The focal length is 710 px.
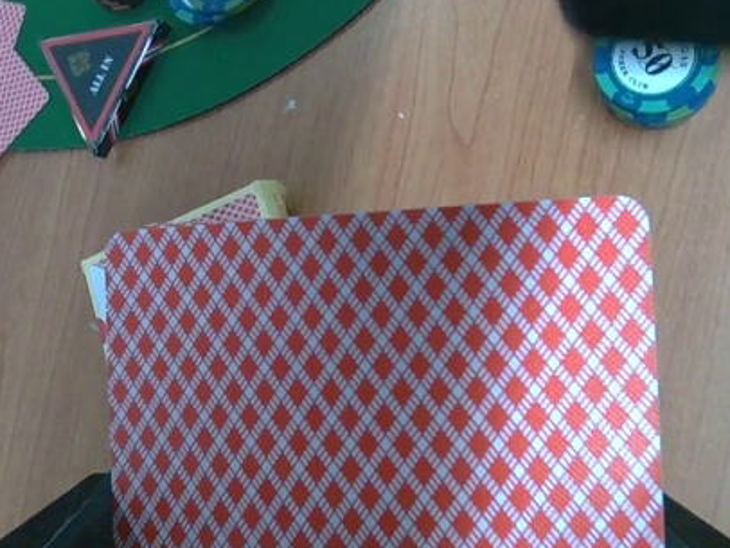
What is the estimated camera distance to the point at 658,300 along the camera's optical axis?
250 millimetres

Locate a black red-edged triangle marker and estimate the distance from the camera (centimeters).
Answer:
[99, 67], 31.8 centimeters

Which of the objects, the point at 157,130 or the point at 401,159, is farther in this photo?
the point at 157,130

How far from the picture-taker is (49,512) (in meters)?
0.080

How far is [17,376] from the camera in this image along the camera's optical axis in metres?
0.334

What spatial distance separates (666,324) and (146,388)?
212mm

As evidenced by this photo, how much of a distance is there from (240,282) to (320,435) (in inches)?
0.78

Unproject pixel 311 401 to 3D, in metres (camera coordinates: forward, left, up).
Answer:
(0.079, 0.006, -0.014)

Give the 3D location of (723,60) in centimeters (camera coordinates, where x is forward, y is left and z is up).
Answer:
(25.0, -12.9, 7.7)

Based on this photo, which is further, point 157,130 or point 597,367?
point 157,130

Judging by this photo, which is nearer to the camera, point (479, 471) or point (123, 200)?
point (479, 471)

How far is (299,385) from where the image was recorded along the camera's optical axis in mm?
80

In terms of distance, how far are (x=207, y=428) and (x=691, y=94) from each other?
216 mm

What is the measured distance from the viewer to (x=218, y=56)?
312mm

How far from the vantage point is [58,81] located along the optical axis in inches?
12.78

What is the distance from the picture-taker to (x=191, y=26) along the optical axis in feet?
1.039

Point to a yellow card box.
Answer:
(238, 205)

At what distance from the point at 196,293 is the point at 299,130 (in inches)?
8.86

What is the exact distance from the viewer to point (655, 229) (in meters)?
0.253
